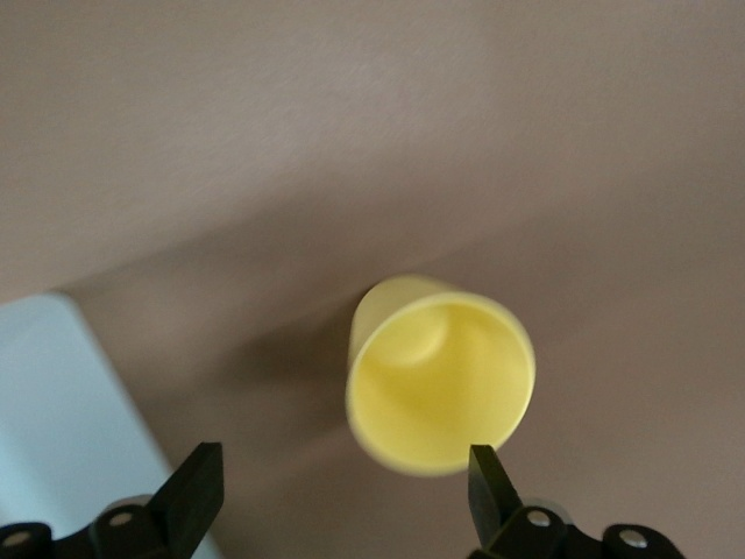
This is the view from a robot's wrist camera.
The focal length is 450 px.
> left or right for the cup @ (440, 374)
Tell me briefly.
Right for the cup @ (440, 374).
> Along the direction of approach, how far does the cup @ (440, 374) lie ahead of the tips? Tell me briefly.
Around 0.084 m forward.
